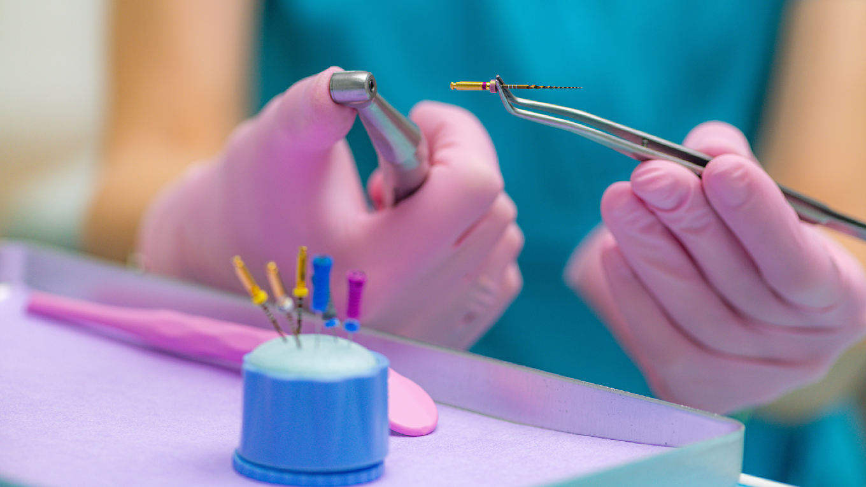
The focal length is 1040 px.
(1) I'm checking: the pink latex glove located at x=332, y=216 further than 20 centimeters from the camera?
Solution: yes
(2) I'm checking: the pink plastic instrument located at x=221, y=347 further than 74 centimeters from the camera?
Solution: no
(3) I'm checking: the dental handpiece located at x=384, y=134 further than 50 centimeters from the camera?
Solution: no
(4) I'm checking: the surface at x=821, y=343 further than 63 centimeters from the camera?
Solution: no
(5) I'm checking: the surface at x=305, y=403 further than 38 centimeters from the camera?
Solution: no
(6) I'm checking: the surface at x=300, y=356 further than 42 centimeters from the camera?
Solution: no
